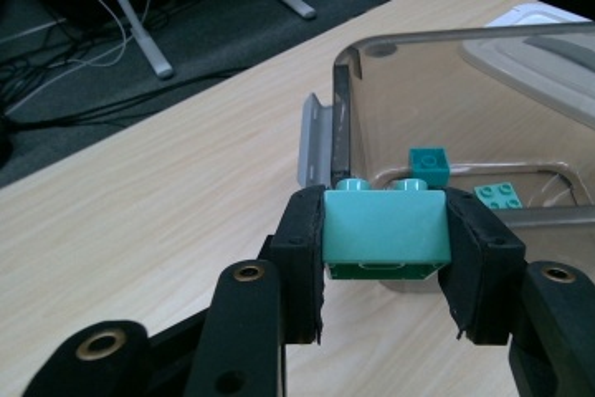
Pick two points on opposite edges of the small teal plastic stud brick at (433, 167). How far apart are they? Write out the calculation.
Actual size ≈ 3.3 cm
Edge pixels: (410, 167), (448, 167)
Apparent size = 448 - 410 = 38 px
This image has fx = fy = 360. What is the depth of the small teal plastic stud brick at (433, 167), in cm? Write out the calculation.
Depth = focal length × actual size / apparent size = 360 × 3.3 / 38 = 31.3 cm
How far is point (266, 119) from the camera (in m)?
0.408
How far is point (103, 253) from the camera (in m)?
0.316
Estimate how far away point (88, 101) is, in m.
1.489
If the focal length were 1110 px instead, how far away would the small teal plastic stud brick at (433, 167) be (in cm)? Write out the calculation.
Depth = focal length × actual size / apparent size = 1110 × 3.3 / 38 = 96.4 cm
